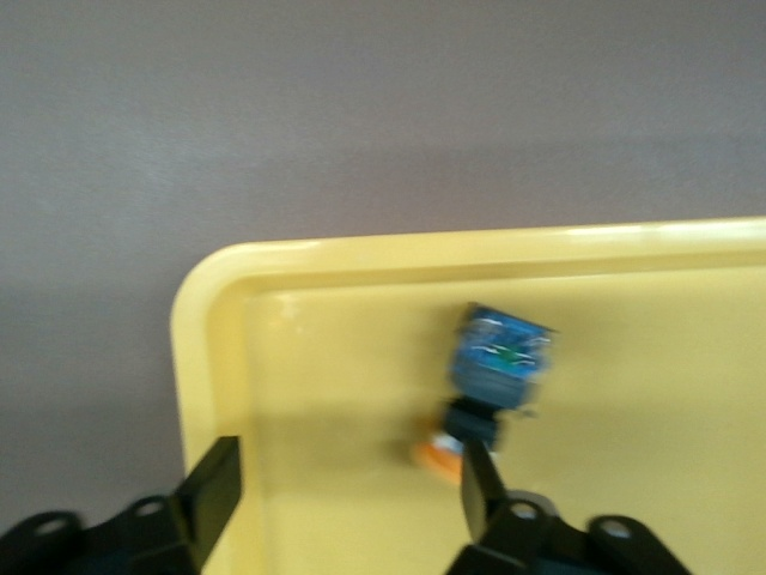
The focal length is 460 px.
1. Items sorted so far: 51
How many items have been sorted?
51 items
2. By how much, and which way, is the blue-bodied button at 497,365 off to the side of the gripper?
right 6 cm
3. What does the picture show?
A black two-fingered gripper is over a yellow tray on a grey surface, near a blurry object with blue, black and orange parts.
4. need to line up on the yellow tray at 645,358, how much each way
right 14 cm and up 2 cm
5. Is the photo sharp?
No, it's blurry.
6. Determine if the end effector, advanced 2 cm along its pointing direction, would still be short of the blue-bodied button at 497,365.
yes
